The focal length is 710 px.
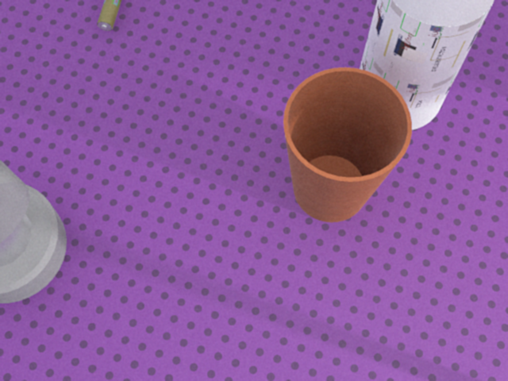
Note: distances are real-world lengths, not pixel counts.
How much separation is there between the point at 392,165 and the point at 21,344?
1.002ft

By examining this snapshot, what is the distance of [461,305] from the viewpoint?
551mm

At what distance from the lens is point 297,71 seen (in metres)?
0.630

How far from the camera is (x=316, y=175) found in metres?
0.473

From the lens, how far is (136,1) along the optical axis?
659mm

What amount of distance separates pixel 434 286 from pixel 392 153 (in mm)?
119

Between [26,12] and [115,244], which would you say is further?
[26,12]

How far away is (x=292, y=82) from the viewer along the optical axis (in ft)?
2.054

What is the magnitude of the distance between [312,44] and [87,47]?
0.202m

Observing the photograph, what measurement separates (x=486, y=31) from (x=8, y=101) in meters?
0.430

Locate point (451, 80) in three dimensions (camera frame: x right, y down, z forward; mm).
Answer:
(153, -85, 553)

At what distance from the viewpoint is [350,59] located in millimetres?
635

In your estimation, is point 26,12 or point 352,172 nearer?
point 352,172

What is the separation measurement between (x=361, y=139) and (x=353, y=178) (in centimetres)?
10.0

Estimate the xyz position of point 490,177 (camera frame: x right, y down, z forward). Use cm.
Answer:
(19.7, -1.1, 59.2)

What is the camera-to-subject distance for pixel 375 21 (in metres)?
0.524

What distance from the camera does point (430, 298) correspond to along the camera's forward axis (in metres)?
0.553

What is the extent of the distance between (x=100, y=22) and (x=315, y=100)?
0.757 feet

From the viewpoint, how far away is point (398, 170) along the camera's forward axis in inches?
23.40

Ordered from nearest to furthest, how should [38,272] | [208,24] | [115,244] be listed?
[38,272], [115,244], [208,24]

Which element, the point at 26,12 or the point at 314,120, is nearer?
the point at 314,120

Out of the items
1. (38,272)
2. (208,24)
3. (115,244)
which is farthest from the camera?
(208,24)

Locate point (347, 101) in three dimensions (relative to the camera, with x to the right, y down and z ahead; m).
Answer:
(0.069, -0.066, 0.528)
